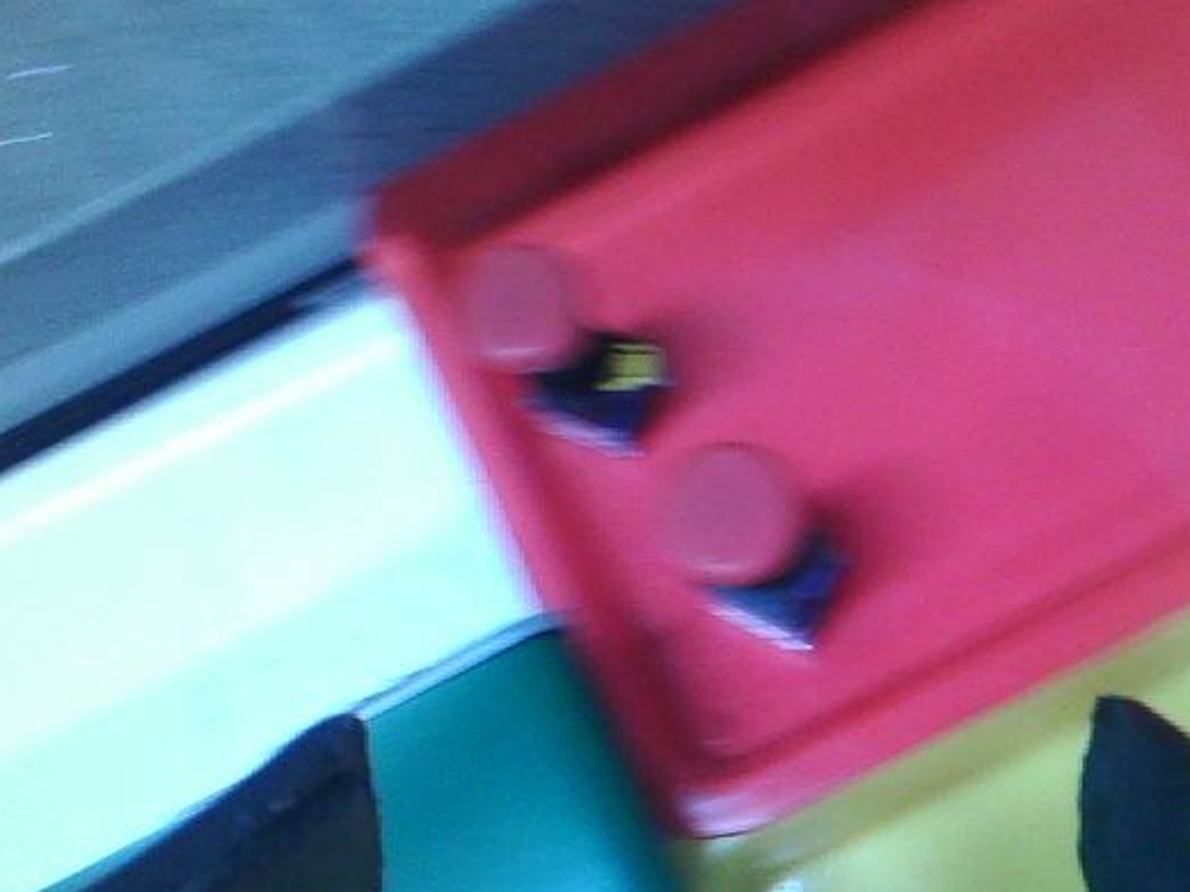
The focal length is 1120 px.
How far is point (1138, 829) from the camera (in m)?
0.101
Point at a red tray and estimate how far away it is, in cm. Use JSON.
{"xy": [1074, 271], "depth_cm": 36.6}
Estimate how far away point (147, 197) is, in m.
0.325
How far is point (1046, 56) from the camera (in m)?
0.394
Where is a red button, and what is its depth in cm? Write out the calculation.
Position in the image: (738, 513)
Edge pixels: (667, 514), (808, 514)
Size in pixels = 808 − 667 = 141 px
Actual size ≈ 3.5 cm
Distance from the camera = focal length × actual size / size in pixels = 1120 × 3.5 / 141 = 27.8 cm
